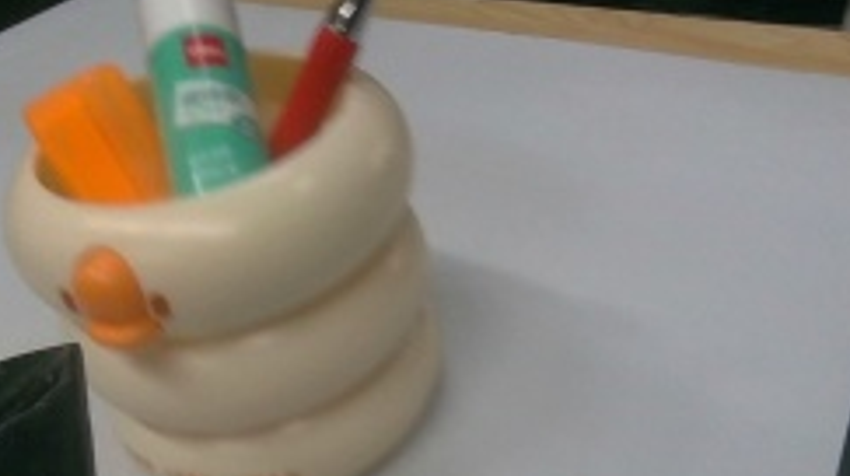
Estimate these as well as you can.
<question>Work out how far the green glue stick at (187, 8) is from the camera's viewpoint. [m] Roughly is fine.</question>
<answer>0.19 metres</answer>
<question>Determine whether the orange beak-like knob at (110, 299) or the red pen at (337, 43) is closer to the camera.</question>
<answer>the orange beak-like knob</answer>
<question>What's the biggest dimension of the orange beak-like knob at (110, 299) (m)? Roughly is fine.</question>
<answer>0.02 metres</answer>
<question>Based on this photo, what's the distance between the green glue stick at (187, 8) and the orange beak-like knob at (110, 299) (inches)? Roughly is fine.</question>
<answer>3 inches</answer>
